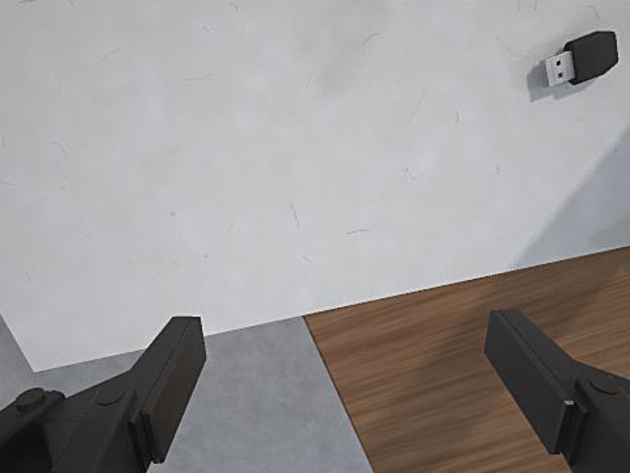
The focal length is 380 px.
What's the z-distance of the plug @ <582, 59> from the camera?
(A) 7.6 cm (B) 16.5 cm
(B) 16.5 cm
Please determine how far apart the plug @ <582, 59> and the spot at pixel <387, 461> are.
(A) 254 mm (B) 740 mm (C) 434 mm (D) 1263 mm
(A) 254 mm
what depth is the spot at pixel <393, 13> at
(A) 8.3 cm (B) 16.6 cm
(B) 16.6 cm
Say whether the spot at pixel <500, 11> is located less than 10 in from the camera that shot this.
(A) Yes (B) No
(A) Yes
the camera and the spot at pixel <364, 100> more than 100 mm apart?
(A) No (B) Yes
(B) Yes
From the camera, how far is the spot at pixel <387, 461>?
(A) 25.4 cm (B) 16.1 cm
(A) 25.4 cm
